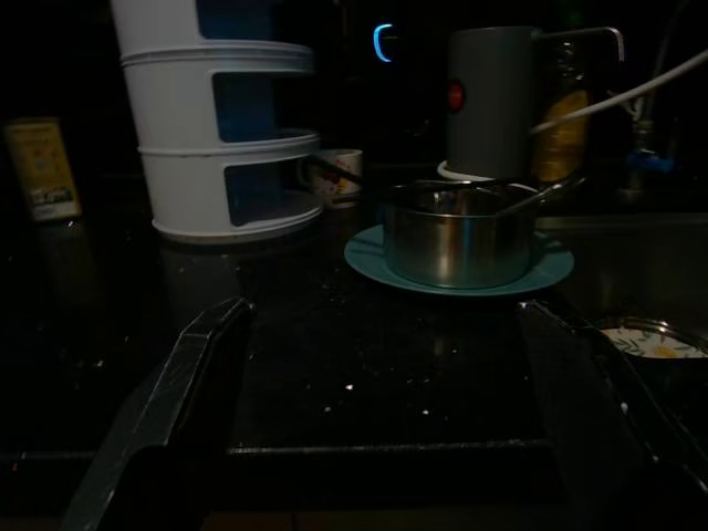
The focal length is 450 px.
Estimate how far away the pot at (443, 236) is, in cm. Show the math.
True span ≈ 13.2 cm
Edges: (385, 236), (532, 236)
Span in the image = 532 - 385 = 147 px
Distance = focal length * true span / span in the image = 450 * 13.2 / 147 = 40.4 cm
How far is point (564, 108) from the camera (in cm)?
65.1
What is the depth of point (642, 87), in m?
0.560
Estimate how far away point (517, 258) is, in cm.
39.3
